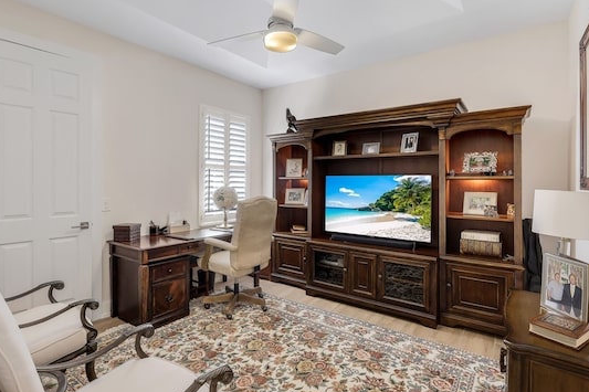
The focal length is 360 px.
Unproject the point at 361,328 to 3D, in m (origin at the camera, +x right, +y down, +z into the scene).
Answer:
(0.60, 1.19, 3.29)

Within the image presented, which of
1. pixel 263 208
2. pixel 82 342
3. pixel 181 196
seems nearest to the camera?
pixel 82 342

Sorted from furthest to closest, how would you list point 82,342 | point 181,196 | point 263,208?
point 181,196 > point 263,208 > point 82,342

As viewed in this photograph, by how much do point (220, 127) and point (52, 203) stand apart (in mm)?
2178

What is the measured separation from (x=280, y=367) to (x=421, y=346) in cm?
118

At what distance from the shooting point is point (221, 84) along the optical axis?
182 inches

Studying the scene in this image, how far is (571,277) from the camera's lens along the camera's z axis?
1.71 m

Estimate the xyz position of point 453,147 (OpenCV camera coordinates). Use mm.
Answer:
(1609, -497, 3641)

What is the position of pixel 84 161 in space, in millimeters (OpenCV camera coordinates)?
(-1926, -317, 3234)

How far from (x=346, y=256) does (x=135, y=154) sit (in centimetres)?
247

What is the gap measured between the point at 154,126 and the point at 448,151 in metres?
3.05

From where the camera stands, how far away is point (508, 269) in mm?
3059

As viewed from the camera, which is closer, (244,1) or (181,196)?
(244,1)

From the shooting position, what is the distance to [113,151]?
347 centimetres

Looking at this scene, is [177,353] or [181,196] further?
[181,196]

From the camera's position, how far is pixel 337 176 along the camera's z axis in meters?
4.28

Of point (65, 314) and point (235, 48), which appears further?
point (235, 48)

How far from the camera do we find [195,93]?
4270 millimetres

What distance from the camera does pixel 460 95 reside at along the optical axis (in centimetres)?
372

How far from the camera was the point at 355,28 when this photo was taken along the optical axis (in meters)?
3.39

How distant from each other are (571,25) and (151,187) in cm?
416

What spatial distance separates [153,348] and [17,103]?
2242 millimetres

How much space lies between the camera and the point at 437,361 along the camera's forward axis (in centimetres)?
275
